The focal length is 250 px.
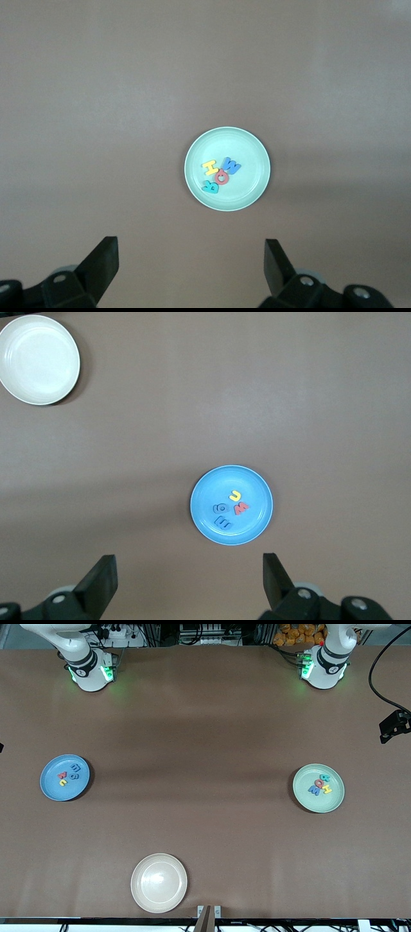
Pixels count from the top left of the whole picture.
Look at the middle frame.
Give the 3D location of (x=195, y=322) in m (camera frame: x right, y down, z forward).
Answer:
(-0.026, -0.337, 0.572)

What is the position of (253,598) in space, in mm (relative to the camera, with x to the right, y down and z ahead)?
(122, 345, 647)

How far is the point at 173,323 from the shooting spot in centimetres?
57.4

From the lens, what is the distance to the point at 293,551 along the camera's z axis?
0.631 m

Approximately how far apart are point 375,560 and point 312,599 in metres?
0.682

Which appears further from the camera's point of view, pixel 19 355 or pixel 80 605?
pixel 19 355

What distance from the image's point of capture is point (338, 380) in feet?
1.911

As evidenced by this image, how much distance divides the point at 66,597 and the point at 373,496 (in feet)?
2.278

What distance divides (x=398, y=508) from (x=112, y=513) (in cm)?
71.8

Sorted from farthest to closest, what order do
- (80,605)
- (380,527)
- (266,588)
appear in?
(380,527) > (266,588) > (80,605)

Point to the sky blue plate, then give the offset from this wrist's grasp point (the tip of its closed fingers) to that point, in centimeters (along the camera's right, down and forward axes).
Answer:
(256,489), offset (13.4, -0.5, 44.4)

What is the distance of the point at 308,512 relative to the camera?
2.029 feet

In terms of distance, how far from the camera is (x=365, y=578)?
0.636 m

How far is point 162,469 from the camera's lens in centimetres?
61.3

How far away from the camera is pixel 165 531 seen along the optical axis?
0.630 metres

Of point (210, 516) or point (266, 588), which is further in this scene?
point (210, 516)

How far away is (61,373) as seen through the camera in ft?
1.922

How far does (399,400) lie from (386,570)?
427 millimetres
